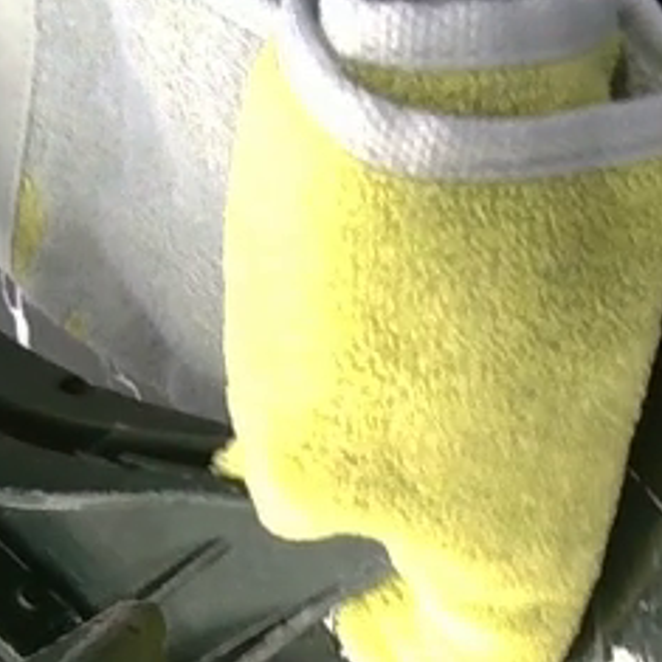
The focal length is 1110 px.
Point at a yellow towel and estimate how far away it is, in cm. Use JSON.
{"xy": [483, 130], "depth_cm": 13.2}
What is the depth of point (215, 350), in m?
0.260
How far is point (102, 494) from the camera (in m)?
0.209
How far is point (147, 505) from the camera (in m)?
0.211
